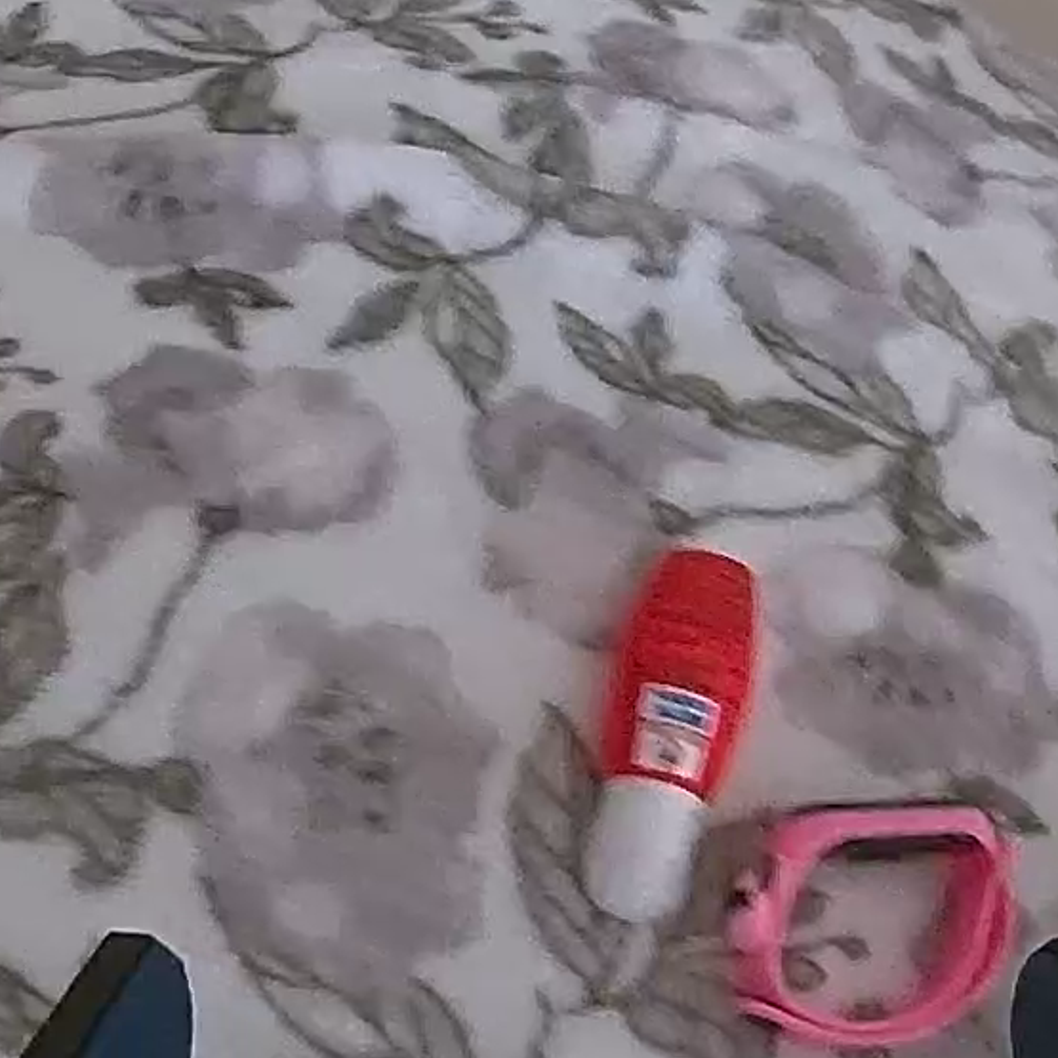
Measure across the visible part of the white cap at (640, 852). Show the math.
True size ~ 2.7 cm
Edges: (625, 919), (657, 779)
Size in the image = sqrt((657 - 625)**2 + (919 - 779)**2) = 144 px
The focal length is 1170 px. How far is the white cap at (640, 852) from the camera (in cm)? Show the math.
Depth = focal length * true size / size in the image = 1170 * 2.7 / 144 = 21.9 cm
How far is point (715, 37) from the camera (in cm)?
34.0
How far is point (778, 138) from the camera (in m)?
0.32
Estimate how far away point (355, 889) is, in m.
0.21
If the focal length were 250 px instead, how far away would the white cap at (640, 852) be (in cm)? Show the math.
Depth = focal length * true size / size in the image = 250 * 2.7 / 144 = 4.7 cm
